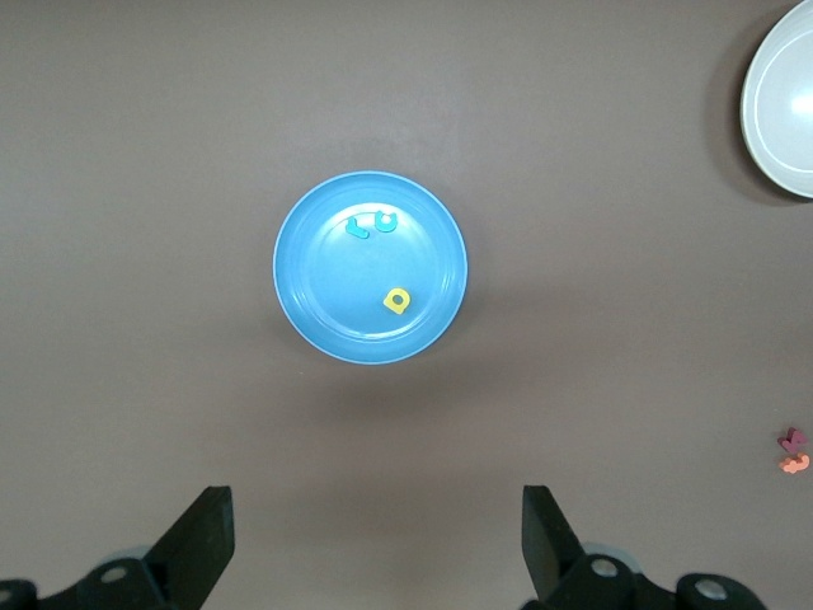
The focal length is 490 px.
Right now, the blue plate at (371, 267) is 367mm from the gripper tips.
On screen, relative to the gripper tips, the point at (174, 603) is lower.
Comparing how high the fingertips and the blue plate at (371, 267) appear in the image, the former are lower.
